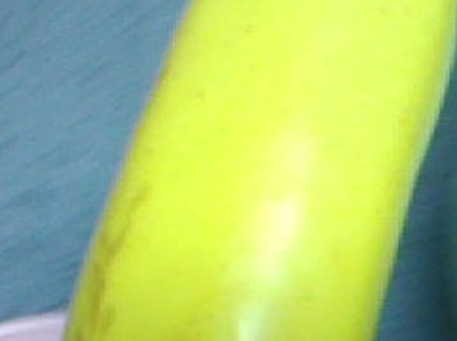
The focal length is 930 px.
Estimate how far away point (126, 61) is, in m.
0.313
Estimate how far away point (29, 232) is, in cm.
28.1
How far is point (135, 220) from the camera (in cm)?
10.9
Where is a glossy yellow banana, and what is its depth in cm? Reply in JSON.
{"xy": [222, 315], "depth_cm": 10.1}
